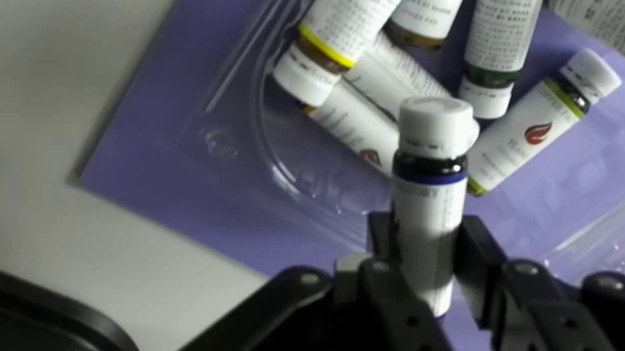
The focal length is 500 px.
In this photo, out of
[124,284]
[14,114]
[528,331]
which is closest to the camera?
[528,331]

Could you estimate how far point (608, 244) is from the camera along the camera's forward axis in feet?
0.904

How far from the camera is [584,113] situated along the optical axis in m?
0.210

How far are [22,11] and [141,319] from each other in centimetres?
19.3

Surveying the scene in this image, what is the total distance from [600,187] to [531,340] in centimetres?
18.6

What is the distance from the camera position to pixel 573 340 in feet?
0.294

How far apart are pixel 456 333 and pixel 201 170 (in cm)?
19.6

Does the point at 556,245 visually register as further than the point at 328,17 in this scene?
Yes

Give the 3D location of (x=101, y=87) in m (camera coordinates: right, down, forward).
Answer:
(-0.096, -0.040, 0.233)

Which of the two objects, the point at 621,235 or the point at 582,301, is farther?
the point at 621,235

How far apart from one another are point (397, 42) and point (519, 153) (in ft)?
0.246

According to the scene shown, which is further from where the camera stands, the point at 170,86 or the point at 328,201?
the point at 328,201

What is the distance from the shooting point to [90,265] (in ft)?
0.972

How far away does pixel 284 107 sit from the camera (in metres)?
0.235

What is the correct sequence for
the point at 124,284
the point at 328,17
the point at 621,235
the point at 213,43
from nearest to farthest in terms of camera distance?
1. the point at 328,17
2. the point at 213,43
3. the point at 621,235
4. the point at 124,284

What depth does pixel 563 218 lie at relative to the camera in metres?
0.266

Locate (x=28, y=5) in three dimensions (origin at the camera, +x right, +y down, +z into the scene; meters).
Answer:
(-0.117, -0.070, 0.215)

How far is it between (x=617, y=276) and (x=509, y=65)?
0.103 m

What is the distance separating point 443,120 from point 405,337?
74 millimetres

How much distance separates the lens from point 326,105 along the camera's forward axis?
207 mm

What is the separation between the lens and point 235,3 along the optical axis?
21.0cm

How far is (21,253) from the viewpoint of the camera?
0.957 feet

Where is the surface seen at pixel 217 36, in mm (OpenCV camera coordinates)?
(-41, -60, 218)
